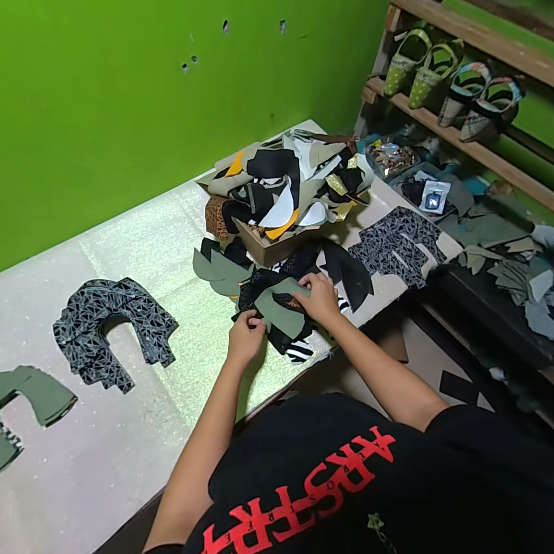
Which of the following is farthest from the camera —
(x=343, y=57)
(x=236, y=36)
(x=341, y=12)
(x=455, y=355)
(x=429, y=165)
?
(x=455, y=355)

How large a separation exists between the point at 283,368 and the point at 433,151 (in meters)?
0.973

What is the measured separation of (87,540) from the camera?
16.91 inches

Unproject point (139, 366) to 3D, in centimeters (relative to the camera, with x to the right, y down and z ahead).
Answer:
(-28.2, 18.3, 55.2)

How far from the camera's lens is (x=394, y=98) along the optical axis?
2.548ft

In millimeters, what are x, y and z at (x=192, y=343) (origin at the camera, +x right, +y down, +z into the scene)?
(-182, 142, 580)

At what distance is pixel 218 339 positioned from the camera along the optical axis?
58.5 centimetres

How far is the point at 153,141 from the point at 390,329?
1.223 meters

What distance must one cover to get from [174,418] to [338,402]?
32.8 cm

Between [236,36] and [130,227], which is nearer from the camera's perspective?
[236,36]

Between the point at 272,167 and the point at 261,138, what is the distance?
276 millimetres

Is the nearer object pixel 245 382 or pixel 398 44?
pixel 245 382

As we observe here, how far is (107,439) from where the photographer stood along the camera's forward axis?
1.626ft

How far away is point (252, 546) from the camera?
0.164 meters

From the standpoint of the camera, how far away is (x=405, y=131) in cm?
104.1

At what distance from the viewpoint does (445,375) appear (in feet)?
4.196

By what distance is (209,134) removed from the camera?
2.305ft

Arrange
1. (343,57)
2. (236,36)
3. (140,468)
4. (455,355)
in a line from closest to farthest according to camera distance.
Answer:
(140,468)
(236,36)
(343,57)
(455,355)

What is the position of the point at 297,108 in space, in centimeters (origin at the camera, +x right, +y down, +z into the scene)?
(6.4, -52.7, 83.9)

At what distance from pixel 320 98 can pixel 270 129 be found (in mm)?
203

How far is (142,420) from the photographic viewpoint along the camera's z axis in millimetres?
508

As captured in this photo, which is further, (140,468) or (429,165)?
(429,165)

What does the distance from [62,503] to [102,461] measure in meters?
0.077
